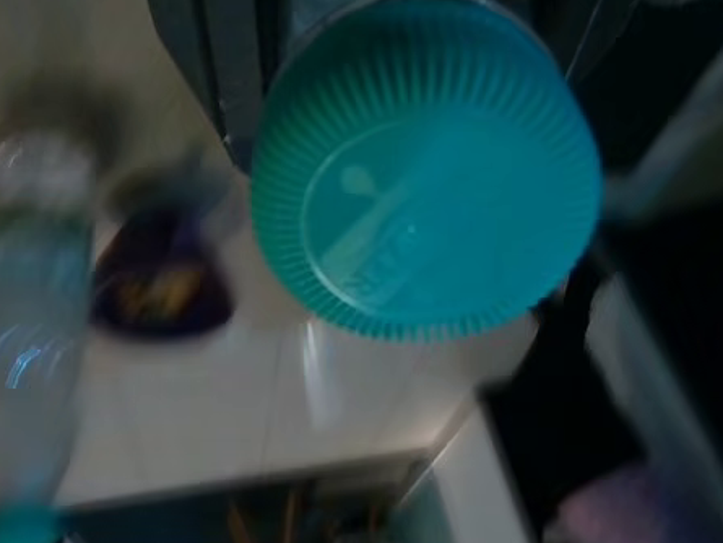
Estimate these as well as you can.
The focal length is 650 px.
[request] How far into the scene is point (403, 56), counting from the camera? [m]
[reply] 0.058
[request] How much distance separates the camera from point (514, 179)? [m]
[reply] 0.063
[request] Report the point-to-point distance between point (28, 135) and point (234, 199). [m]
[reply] 0.133
